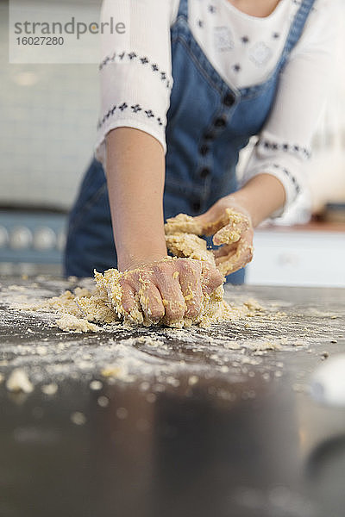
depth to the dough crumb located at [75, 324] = 70.1 cm
